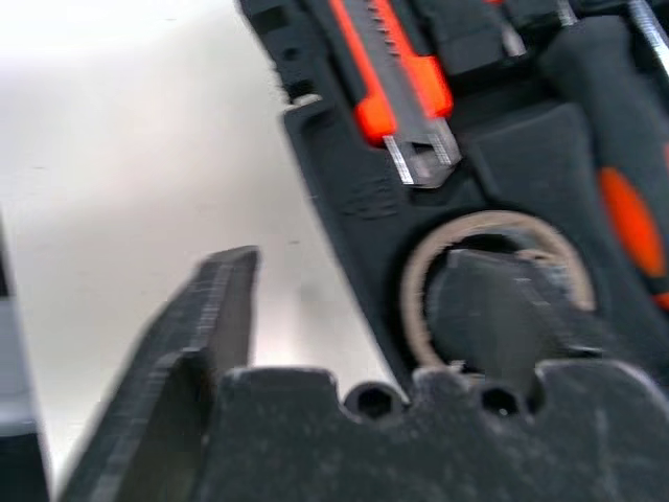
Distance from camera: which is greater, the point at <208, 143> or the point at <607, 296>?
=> The point at <208, 143>
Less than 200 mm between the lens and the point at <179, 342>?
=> Yes
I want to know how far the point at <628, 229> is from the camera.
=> Approximately 119 mm
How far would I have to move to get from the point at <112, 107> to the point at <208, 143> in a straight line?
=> Approximately 42 mm
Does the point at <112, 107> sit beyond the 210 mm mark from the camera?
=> No
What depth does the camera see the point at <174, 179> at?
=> Approximately 148 mm
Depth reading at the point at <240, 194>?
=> Approximately 145 mm
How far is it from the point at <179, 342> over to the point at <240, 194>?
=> Approximately 85 mm
